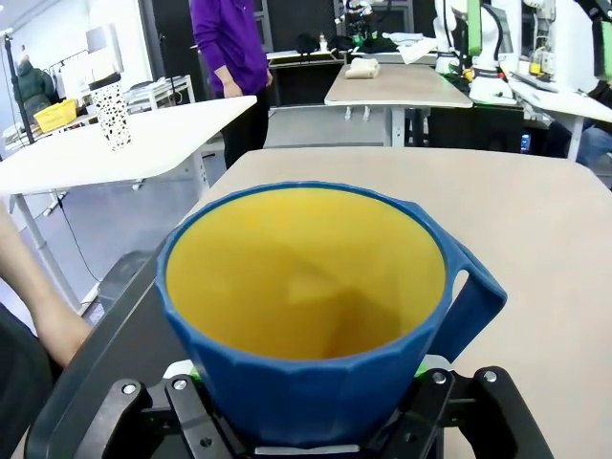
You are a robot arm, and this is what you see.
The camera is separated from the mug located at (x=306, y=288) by 13.6 centimetres.
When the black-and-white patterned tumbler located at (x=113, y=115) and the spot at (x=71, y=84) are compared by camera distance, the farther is the spot at (x=71, y=84).
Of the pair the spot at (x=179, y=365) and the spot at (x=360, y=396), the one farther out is the spot at (x=179, y=365).
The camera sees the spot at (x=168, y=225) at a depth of 217.0 centimetres.
